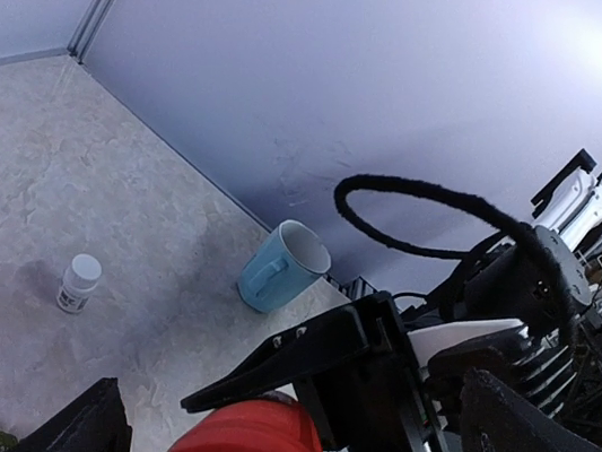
Operator: Quick one: fingertip distance to the white pill bottle? In centimeters, please.
Robot: 28.5
